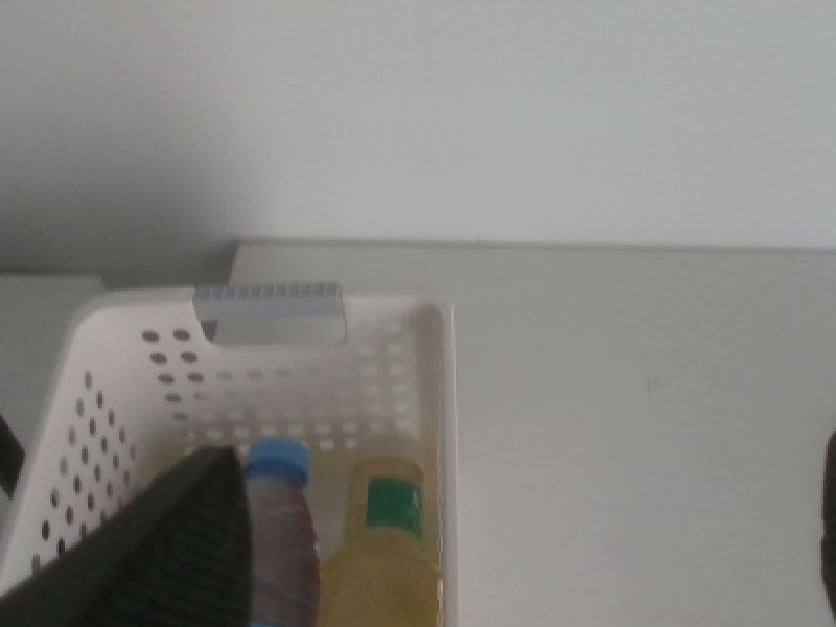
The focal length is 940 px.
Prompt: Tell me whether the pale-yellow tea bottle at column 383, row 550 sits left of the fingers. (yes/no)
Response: Yes.

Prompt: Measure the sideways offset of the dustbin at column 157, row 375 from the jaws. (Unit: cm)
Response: 19.4 to the left

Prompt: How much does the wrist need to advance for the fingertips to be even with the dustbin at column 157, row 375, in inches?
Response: 13.8

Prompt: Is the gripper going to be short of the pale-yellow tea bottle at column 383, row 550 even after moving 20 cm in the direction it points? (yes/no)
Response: Yes.

